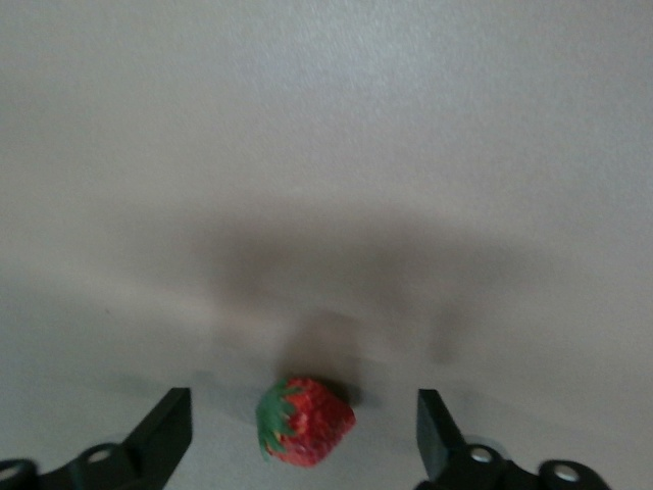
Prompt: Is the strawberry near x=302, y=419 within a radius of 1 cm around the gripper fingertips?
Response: No

